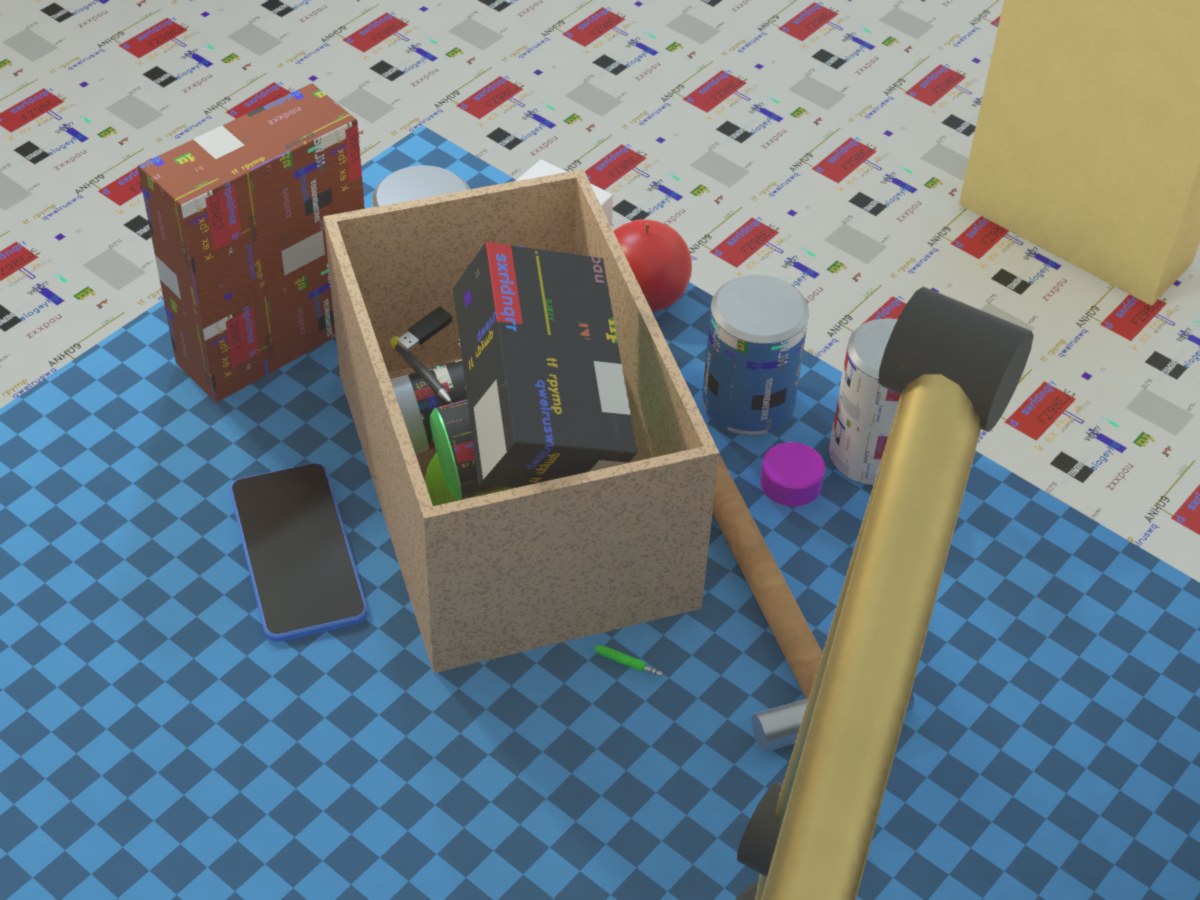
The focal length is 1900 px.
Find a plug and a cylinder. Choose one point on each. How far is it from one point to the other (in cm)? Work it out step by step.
Plug: pixel (626, 660), depth ≈ 134.0 cm
Cylinder: pixel (792, 474), depth ≈ 143.9 cm
Difference in the image plane ≈ 18.1 cm
Depth difference = 143.9 − 134.0 = 9.9 cm
Distance = √(difference in the image plane² + depth difference²) = √(18.1² + 9.9²) = 20.6 cm
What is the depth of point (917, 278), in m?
2.888
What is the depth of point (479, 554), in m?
1.254
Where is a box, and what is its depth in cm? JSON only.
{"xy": [252, 236], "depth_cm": 141.6}
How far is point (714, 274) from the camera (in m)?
2.881
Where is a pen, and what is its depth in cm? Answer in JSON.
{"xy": [421, 370], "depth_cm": 140.8}
